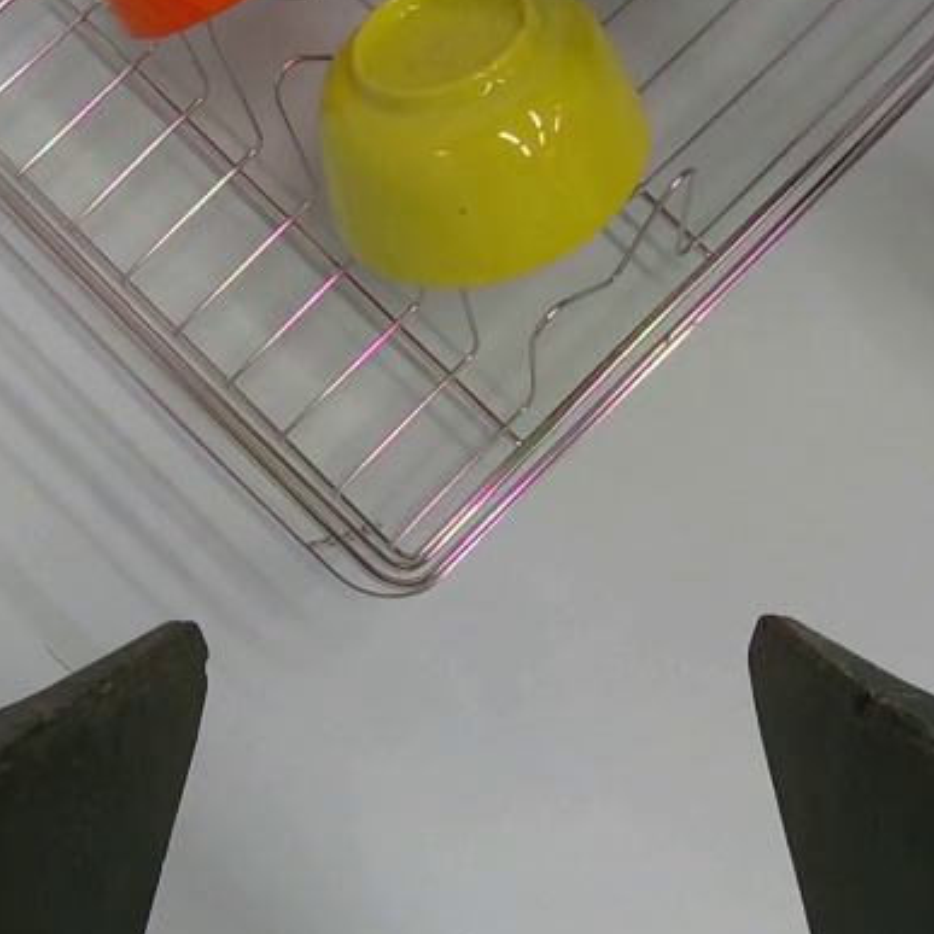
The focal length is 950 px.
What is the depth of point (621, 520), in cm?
39.0
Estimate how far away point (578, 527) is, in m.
0.389
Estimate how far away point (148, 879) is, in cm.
12.6
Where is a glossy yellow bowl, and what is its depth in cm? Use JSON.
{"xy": [479, 126], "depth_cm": 27.7}
